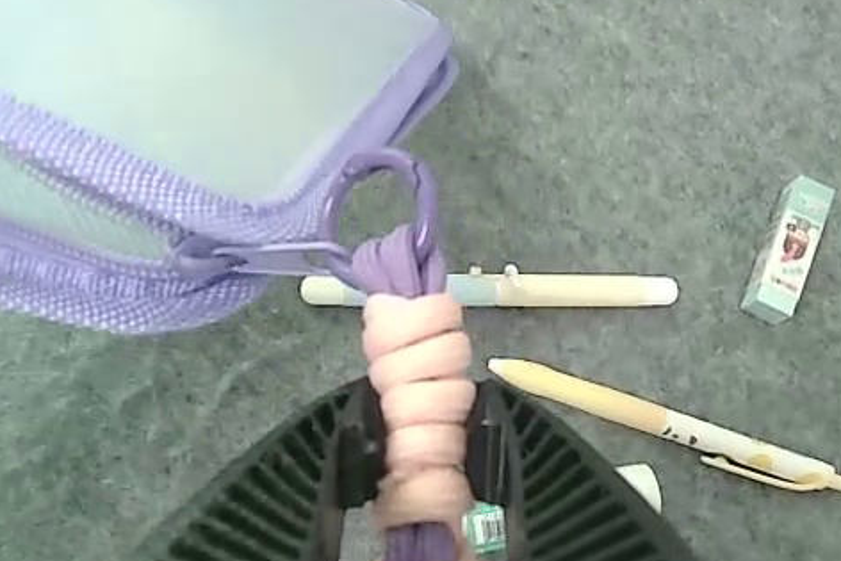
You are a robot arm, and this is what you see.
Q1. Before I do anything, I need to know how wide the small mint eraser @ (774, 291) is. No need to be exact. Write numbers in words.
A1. two centimetres

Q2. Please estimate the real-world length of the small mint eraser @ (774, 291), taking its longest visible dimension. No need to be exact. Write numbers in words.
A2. six centimetres

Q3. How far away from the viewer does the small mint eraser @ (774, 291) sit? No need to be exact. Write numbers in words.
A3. thirty-two centimetres

